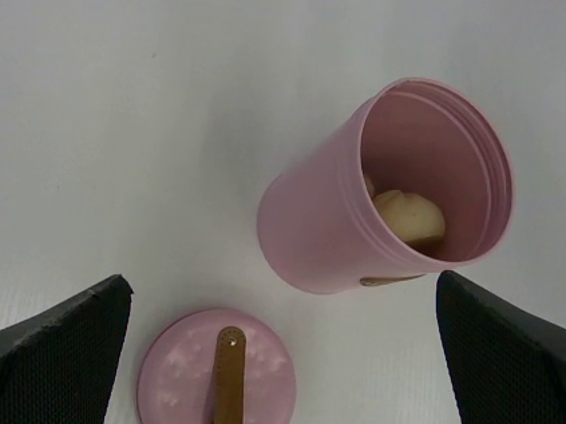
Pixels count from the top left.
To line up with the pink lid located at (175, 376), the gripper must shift left.
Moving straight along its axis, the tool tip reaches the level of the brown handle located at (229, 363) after 7 cm.
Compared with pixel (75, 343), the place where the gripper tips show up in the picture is higher.
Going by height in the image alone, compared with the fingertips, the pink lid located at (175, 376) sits lower.
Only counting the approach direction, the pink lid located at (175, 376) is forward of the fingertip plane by 5 cm.
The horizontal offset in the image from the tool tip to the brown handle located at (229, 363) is 3 cm left.
